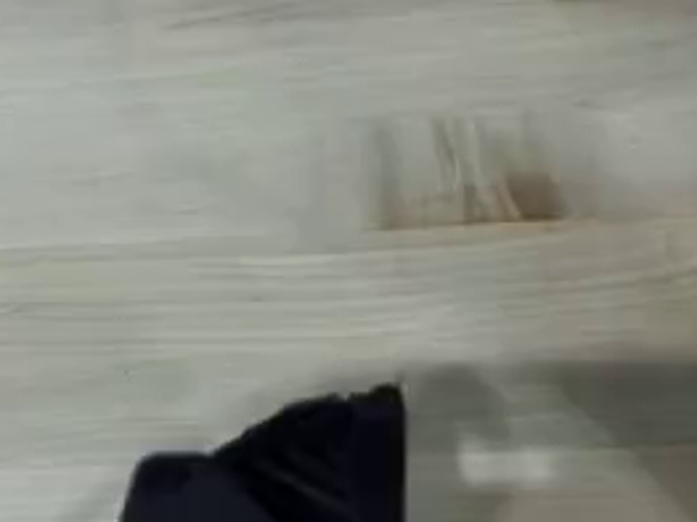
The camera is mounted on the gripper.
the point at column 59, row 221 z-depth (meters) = 0.412
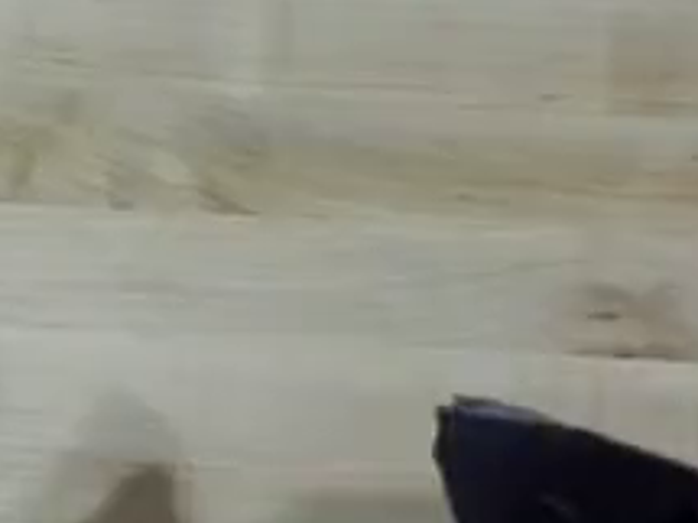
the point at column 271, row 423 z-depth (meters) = 0.415
